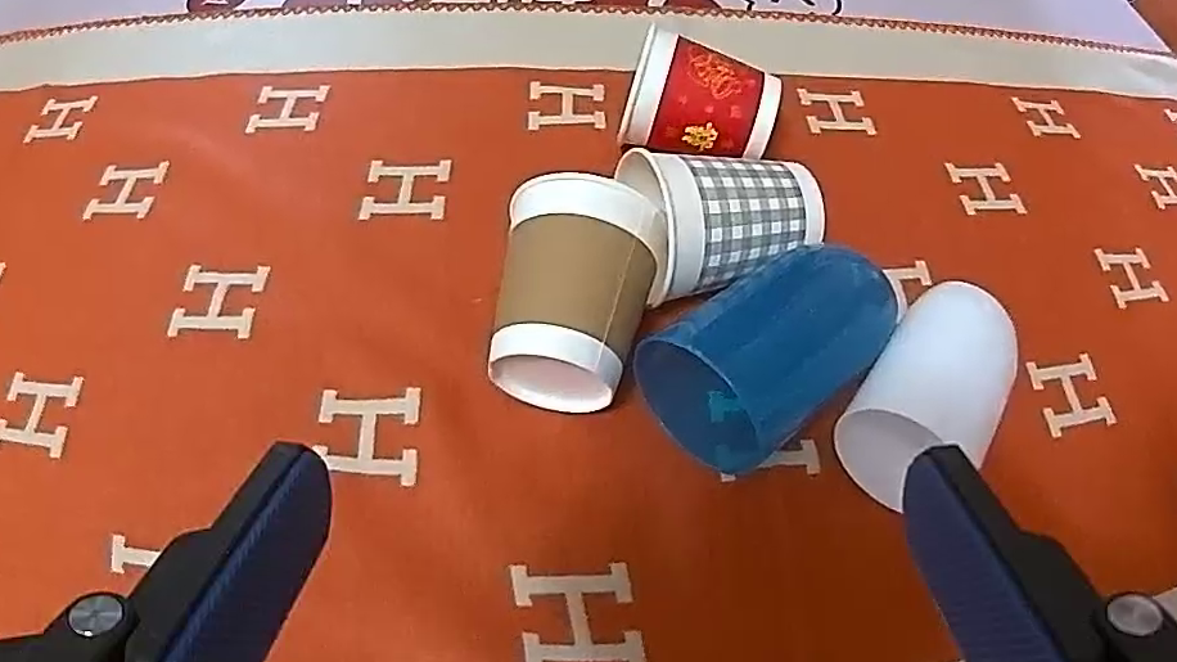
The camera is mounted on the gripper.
The real-world width of the translucent blue cup at (736, 377) is close to 6.3 cm.
Between the translucent blue cup at (736, 377) and the red cup at (693, 98), the greater distance from the camera belongs to the red cup.
To fit around the brown paper cup at (586, 248), the fingers should spread 6.1 cm.
Tip to tip, the brown paper cup at (586, 248) measures about 10.3 cm.
